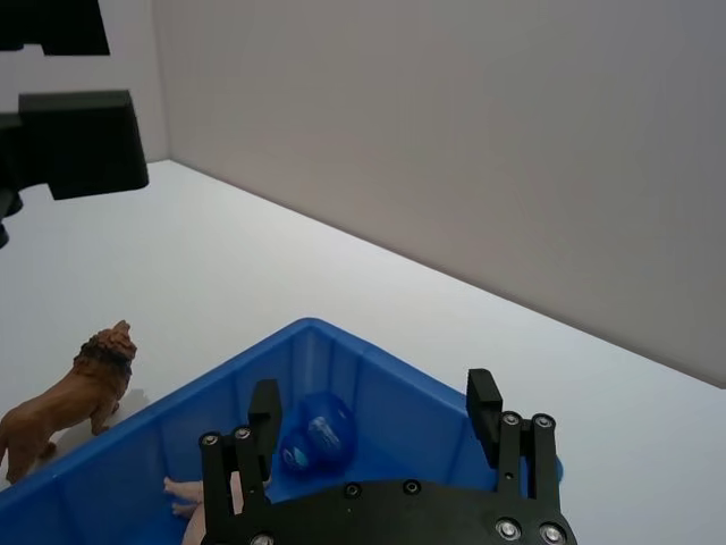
<question>The spot at pixel (154, 481): less than 0.095 m from camera? Reply YES or NO.</question>
<answer>NO</answer>
<question>Give me the range from the camera to the brown doll at (66, 399).</question>
<answer>~0.255 m</answer>
<question>The spot at pixel (185, 478) further away than the spot at pixel (431, 201)? Reply YES or NO.</question>
<answer>NO</answer>
<question>The spot at pixel (627, 506) vs the spot at pixel (622, 371): is the first one farther from the camera? Reply YES or NO.</question>
<answer>NO</answer>
<question>Is the spot at pixel (61, 471) or is the spot at pixel (187, 474) the farther one from the camera?</question>
<answer>The spot at pixel (187, 474)</answer>
<question>Quick check: how far is the spot at pixel (61, 471) from the spot at pixel (622, 371)?</question>
<answer>~0.416 m</answer>
